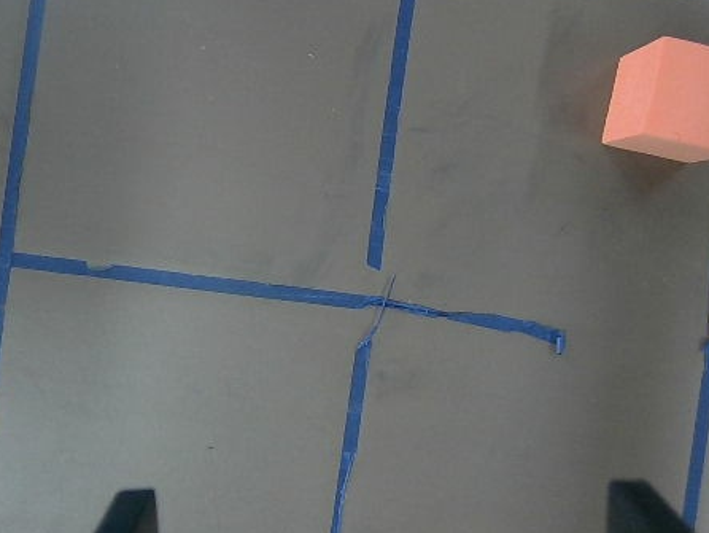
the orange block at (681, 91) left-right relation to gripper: Right.
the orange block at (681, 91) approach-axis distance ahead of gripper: 29.3 cm.
